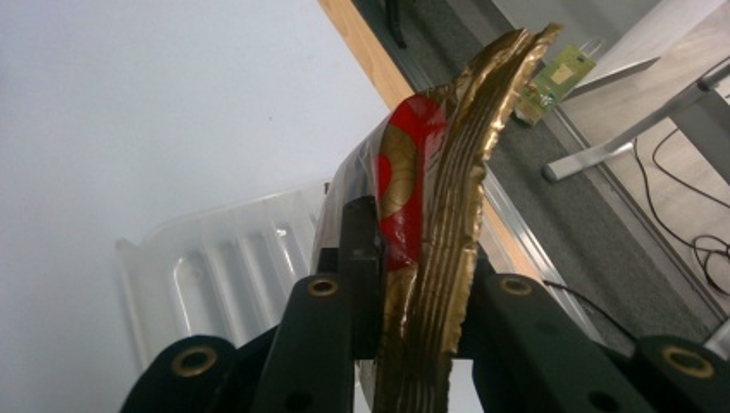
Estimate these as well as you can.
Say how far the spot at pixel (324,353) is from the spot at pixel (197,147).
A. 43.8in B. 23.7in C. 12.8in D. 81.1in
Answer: C. 12.8in
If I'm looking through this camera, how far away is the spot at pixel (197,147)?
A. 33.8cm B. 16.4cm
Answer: A. 33.8cm
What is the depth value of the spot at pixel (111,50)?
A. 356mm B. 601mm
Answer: A. 356mm
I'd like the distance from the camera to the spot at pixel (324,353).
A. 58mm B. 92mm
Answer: A. 58mm
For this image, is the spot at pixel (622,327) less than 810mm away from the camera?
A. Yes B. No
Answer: B. No
